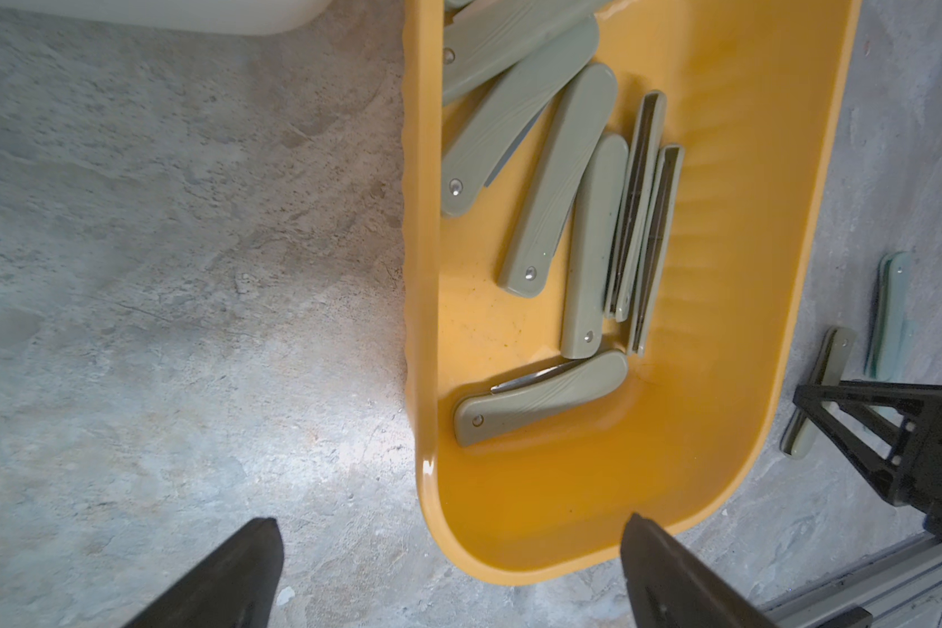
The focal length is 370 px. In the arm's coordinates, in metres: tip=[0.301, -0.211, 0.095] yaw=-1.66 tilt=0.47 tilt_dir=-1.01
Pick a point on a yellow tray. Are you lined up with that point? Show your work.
Yellow tray: pixel (738, 41)
Going straight down, the gripper lands at: (436, 496)
Error right in the image ~ 0.154 m
Error up in the image ~ 0.147 m
Image right, in the arm's axes = (cos(yaw), sin(yaw)) = (cos(-1.66), sin(-1.66)) = (-0.089, -0.996)
Image up, in the arm's axes = (-sin(yaw), cos(yaw)) = (0.996, -0.089)
Move = error right * image right + error up * image up = 0.154 * (-0.089, -0.996) + 0.147 * (0.996, -0.089) = (0.133, -0.166) m
Goal = tip + move = (0.301, -0.211) + (0.133, -0.166) = (0.434, -0.377) m
Length of the move = sqrt(0.133**2 + (-0.166)**2) = 0.213 m
Lined up (within 0.02 m)? 0.213 >= 0.02, so no
